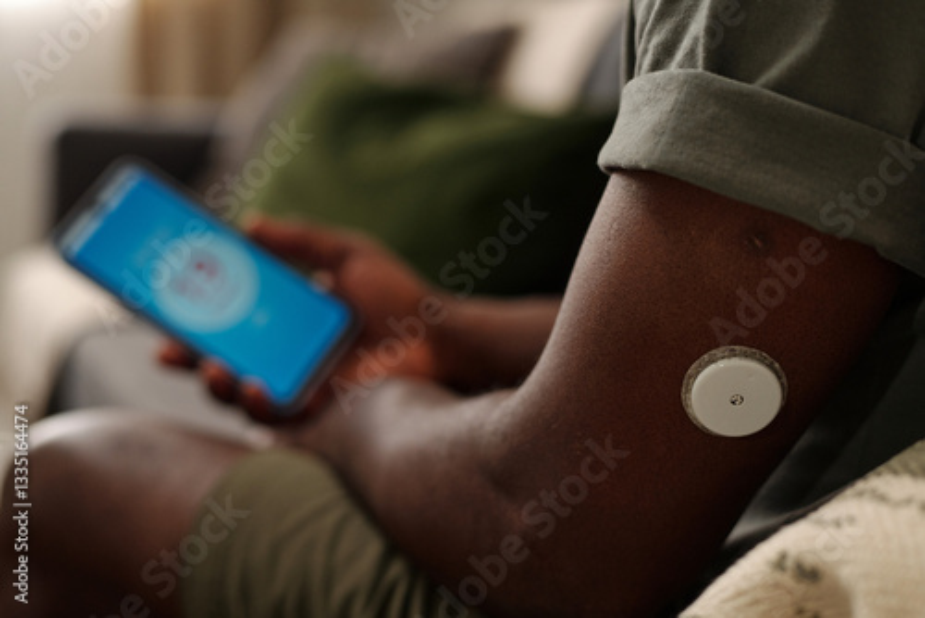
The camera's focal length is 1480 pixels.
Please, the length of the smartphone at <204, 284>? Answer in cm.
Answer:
It's 14.9 cm long.
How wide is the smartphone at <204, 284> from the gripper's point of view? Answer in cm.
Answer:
6.1 cm, roughly.
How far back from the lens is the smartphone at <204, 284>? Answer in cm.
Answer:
Roughly 73.9 cm from the viewpoint.
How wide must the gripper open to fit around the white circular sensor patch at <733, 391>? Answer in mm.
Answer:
About 34 mm, judging by the image.
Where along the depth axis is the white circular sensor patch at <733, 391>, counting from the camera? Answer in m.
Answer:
Somewhere near 0.482 m.
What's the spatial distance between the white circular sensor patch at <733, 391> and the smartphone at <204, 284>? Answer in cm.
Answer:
I'd say 33.8 cm.
